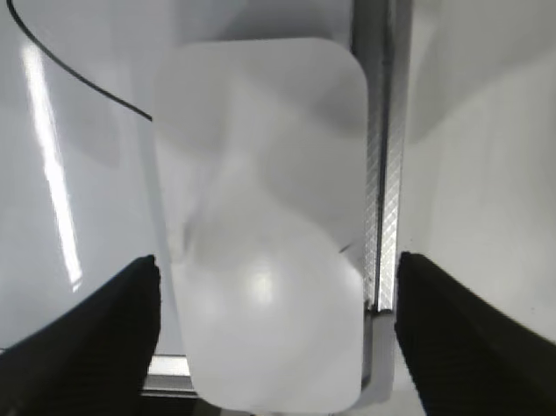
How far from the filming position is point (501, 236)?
0.553 ft

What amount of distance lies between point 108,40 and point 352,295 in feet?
0.38

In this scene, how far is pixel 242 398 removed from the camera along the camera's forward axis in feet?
0.53

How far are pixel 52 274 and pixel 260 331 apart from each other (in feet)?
0.32

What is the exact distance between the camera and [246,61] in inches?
4.63

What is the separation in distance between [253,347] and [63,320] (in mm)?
75

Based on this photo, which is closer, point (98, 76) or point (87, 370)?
point (87, 370)

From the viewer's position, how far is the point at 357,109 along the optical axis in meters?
0.12

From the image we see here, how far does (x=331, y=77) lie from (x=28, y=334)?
17.6 centimetres

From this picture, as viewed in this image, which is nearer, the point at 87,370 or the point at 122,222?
the point at 87,370

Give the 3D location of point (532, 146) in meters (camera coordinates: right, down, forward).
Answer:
(0.091, -0.022, 0.153)

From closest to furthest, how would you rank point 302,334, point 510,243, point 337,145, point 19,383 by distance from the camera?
1. point 19,383
2. point 337,145
3. point 302,334
4. point 510,243

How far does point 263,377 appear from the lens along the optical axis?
0.15 meters

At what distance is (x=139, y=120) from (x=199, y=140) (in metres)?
0.04

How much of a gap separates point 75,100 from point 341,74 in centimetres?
9.5

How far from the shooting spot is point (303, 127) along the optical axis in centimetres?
11.9

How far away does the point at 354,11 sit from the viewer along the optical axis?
0.13 m

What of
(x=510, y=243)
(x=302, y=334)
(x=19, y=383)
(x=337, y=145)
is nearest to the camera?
(x=19, y=383)

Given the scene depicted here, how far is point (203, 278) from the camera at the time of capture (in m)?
0.14

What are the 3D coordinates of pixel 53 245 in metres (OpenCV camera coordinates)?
(-0.091, 0.015, 0.177)

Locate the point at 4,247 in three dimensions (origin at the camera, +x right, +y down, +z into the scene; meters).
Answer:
(-0.112, 0.016, 0.179)

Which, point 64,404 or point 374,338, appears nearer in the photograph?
point 64,404

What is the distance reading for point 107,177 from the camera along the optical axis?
162mm
